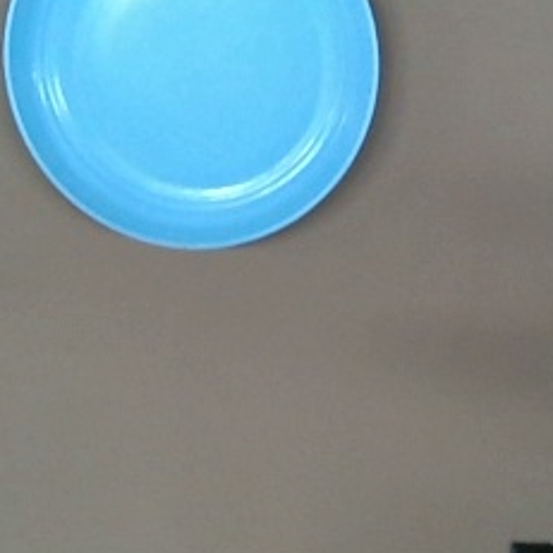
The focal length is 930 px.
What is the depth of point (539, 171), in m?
0.52
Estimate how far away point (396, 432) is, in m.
0.57
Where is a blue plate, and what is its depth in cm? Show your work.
Pixel: (190, 49)
Endpoints: (5, 59), (377, 59)
Apparent size = 377 - 5 = 372 px
Actual size: about 19.9 cm
Distance from the camera = focal length * actual size / apparent size = 930 * 19.9 / 372 = 49.8 cm
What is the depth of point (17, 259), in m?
0.55
